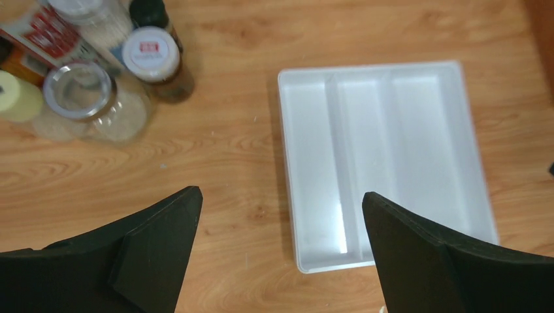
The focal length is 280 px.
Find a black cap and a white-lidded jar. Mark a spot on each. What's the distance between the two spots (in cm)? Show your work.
Black cap: pixel (155, 16), depth ≈ 32.0 cm
White-lidded jar: pixel (153, 57), depth ≈ 32.0 cm
Difference across the image ≈ 4.7 cm
Depth difference = 32.0 - 32.0 = 0.0 cm
Straight-line distance = √(difference across the image² + depth difference²) = √(4.7² + 0.0²) = 4.7 cm
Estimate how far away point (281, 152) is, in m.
0.41
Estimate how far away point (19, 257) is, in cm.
4.8
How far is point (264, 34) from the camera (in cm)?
44.0
